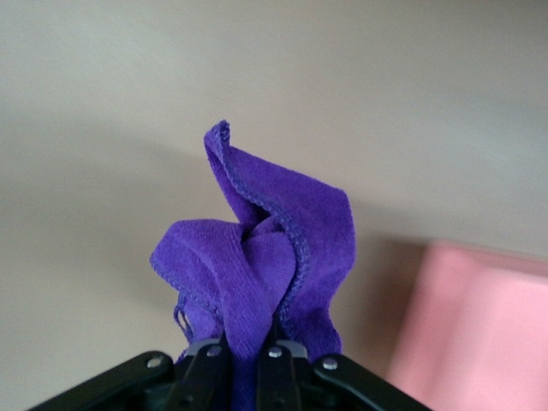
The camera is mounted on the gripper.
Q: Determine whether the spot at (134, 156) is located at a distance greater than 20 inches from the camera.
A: Nope.
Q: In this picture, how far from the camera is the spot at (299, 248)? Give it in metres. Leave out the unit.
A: 0.133
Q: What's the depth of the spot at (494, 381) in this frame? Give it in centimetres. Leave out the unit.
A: 37.5
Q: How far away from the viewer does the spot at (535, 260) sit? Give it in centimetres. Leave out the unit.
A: 34.8
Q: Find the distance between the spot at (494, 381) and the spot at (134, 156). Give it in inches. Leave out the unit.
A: 18.3
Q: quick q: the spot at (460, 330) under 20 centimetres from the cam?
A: Nope.
